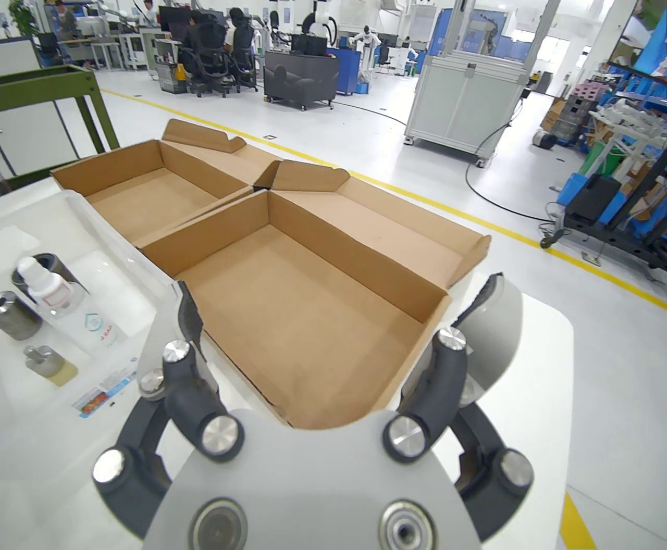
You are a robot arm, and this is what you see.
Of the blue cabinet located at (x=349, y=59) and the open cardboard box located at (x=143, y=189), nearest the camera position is the open cardboard box.
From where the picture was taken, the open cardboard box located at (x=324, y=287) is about 376 millimetres away.
